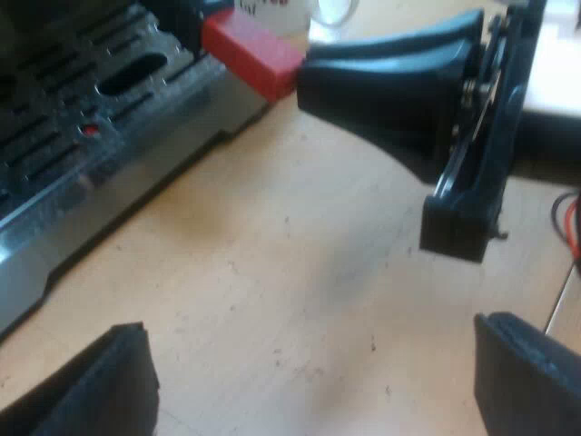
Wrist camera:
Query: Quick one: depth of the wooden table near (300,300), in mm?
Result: 337 mm
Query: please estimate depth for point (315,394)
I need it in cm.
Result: 30.1 cm
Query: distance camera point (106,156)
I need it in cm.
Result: 31.8 cm
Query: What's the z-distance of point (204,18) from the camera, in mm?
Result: 250 mm
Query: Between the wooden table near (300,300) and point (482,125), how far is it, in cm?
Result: 17.2 cm
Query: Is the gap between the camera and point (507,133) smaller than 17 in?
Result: yes
